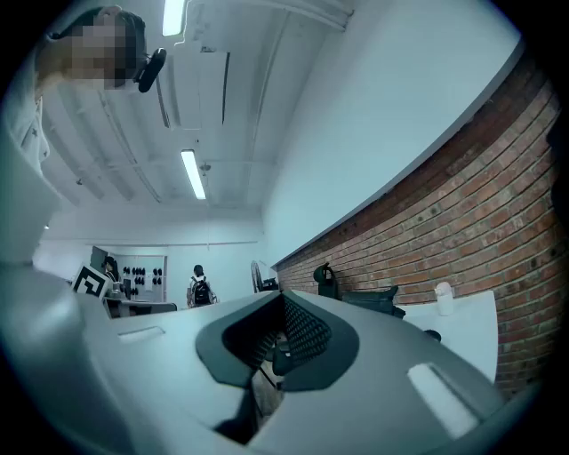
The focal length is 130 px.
pixel [176, 229] vs pixel [293, 203] closest: pixel [293, 203]
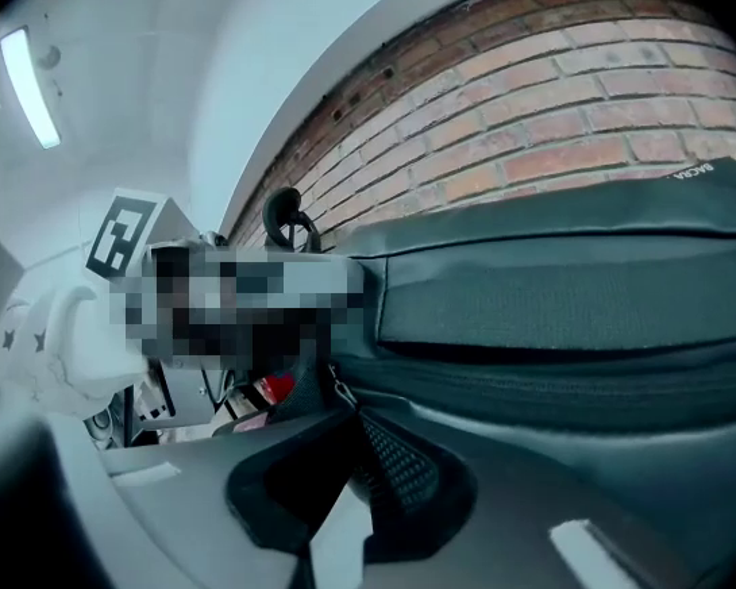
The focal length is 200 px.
pixel [288, 124] vs pixel [346, 277] closest: pixel [346, 277]
